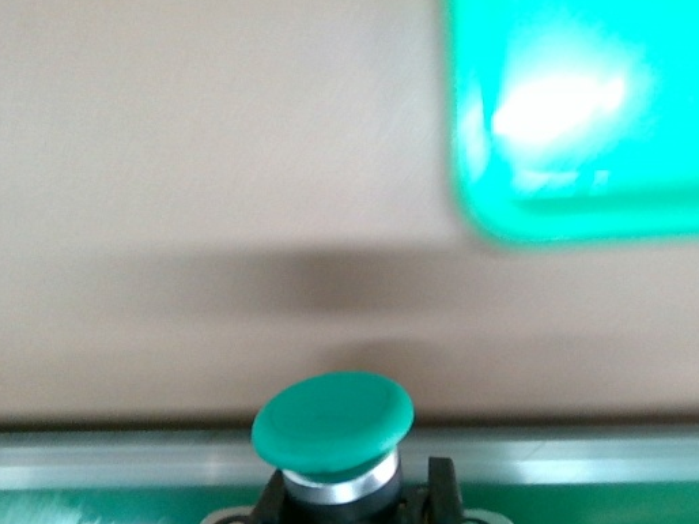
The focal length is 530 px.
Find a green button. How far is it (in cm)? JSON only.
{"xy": [333, 423], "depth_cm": 12.6}
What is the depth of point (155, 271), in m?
0.229
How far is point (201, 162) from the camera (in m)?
0.220
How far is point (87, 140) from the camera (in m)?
0.219
